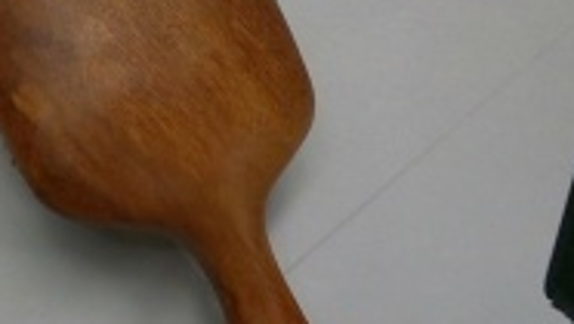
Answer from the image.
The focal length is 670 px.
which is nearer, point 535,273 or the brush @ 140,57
The brush @ 140,57.

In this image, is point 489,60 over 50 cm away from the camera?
No.

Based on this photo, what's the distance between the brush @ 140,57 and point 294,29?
8.5 cm.

